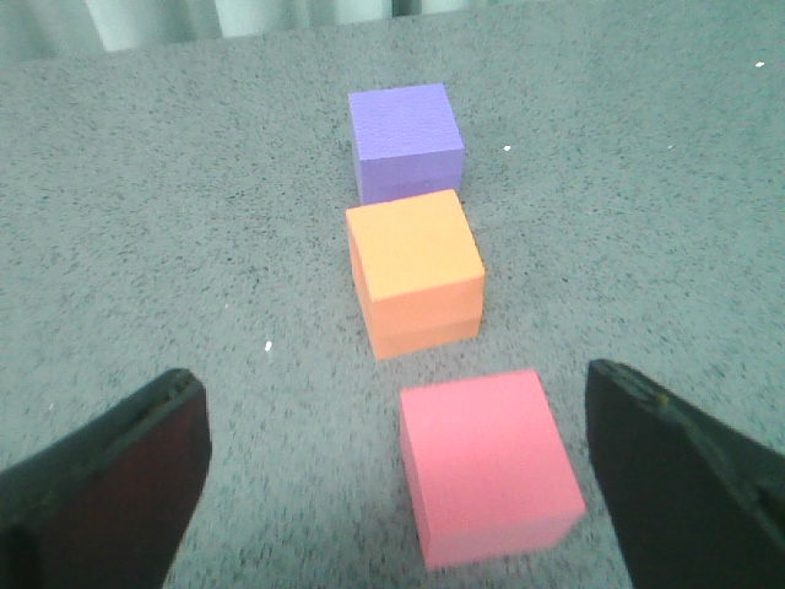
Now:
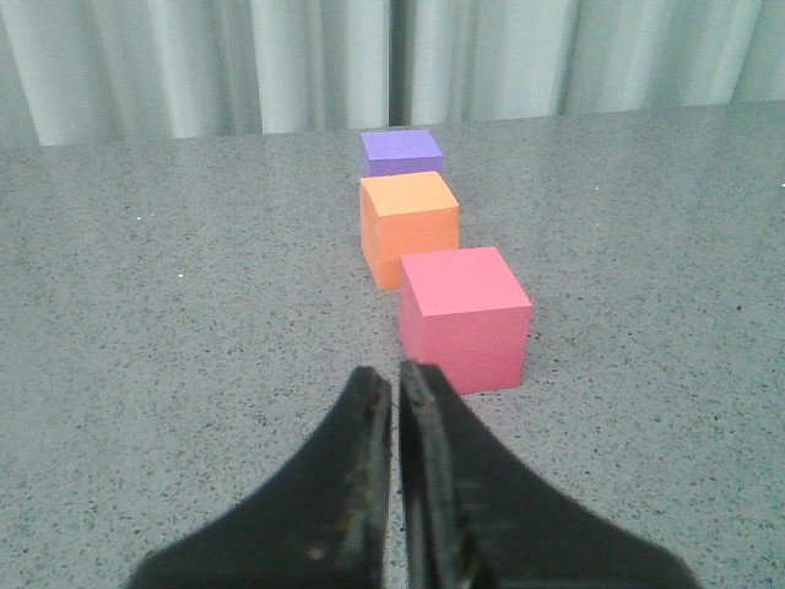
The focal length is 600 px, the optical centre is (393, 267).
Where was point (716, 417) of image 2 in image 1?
out of view
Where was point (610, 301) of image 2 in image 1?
[679, 379]
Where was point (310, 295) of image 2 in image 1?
[286, 370]
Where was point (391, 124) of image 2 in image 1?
[396, 13]
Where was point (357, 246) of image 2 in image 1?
[347, 269]
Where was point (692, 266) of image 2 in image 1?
out of view
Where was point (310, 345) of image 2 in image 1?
[286, 470]
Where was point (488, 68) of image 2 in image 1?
out of view
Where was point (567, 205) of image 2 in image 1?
[627, 184]
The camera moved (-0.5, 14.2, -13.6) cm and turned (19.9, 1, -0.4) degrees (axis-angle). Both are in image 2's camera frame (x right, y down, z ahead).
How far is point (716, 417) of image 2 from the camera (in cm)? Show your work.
In image 1: out of view, so can't triangulate
Estimated depth ≈ 33.2 cm
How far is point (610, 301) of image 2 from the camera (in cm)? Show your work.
In image 1: (679, 379)
Lens distortion: small
Without the rotation = (679, 379) rotated by (-19.9, -1, 0.4) degrees = (704, 620)
Parallax in y = 620 - 301 = 319 px
Pixels from centre = 620 - 267 = 353 px
Depth = (focal length · move down - pixels from centre · move ahead) / parallax = (600 · 14.2 - 353 · (-13.6)) / 319 = (8520 - (-4800.8)) / 319 = 13320.8 / 319 = 41.8 cm
